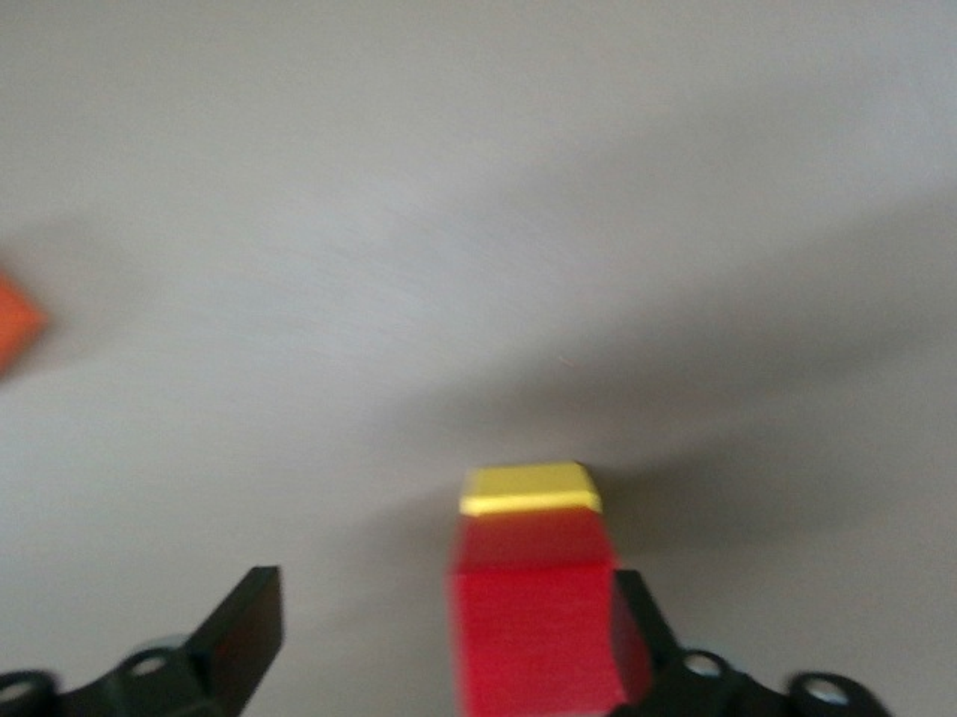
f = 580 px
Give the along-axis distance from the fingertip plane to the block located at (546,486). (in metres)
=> 0.075 metres or so.
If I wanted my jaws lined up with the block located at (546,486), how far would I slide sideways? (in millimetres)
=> For the block located at (546,486): 36 millimetres to the right.
